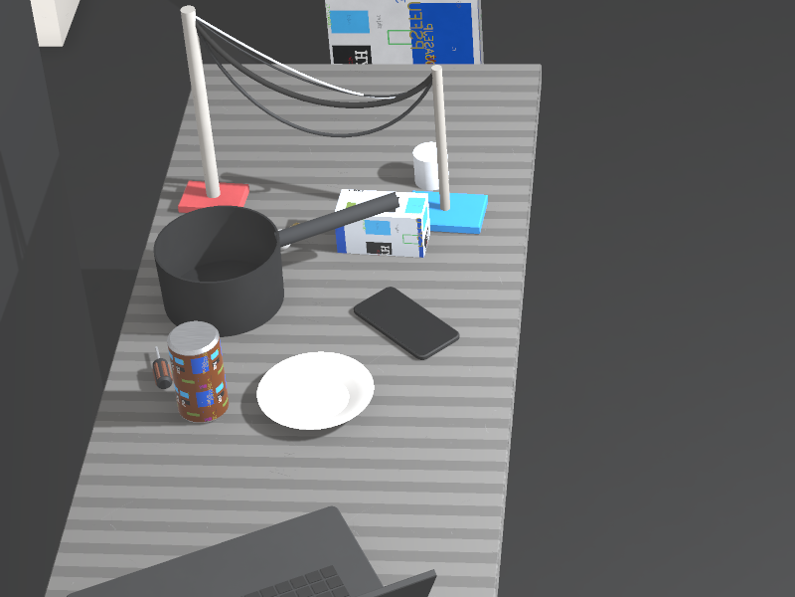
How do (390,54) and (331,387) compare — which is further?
(390,54)

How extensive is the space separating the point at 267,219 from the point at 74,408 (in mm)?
885

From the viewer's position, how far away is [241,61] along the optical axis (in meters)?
5.142

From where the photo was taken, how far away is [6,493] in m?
3.531

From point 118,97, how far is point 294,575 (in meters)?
2.463

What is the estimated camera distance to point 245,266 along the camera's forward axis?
3250mm

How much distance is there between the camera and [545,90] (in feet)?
16.342

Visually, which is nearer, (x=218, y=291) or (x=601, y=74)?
(x=218, y=291)

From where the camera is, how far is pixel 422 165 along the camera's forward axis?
10.965 ft

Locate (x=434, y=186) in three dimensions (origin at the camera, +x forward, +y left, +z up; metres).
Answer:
(3.362, -0.053, 0.160)

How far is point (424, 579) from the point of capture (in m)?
2.496

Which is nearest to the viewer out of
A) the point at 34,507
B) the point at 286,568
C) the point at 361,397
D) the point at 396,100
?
the point at 286,568

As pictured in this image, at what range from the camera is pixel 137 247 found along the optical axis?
4.643 m

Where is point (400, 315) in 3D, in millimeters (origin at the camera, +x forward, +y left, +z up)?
(3138, -5, -23)

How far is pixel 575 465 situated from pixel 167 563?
1408 mm

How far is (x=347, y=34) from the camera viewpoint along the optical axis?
15.774 feet

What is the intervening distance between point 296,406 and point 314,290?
0.797ft
